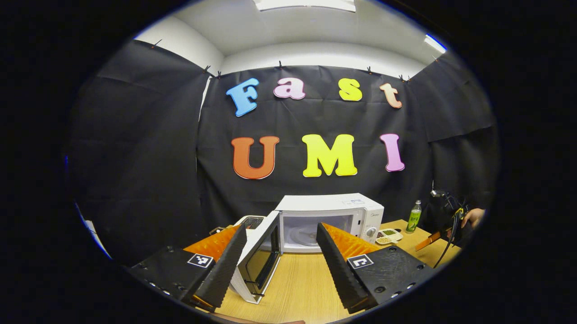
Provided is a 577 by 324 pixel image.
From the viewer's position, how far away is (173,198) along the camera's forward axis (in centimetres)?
62.6

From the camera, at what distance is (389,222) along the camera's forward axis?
66.7 centimetres

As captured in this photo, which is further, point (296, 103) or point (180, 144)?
point (296, 103)

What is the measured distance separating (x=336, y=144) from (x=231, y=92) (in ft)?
2.818

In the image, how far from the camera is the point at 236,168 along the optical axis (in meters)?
0.851

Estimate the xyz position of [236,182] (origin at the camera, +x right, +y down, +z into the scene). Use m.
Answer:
(-0.309, 0.128, 0.845)

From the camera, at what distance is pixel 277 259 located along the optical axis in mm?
417

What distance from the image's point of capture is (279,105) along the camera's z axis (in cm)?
90.3

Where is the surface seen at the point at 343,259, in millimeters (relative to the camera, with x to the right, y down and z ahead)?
(37, 71, 70)

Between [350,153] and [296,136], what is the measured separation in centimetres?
35.4

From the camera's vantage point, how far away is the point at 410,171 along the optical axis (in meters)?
0.739

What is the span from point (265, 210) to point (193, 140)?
69.4 cm

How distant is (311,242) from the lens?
48.0cm

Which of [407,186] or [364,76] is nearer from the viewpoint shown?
[407,186]

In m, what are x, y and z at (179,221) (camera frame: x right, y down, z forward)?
(-0.653, 0.392, 0.626)

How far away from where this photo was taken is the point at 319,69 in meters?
0.898

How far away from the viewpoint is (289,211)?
0.455m

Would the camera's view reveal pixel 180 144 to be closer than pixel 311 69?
Yes

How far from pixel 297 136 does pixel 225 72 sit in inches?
37.80

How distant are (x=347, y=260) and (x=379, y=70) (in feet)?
5.384

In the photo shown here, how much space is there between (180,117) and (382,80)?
158.4cm
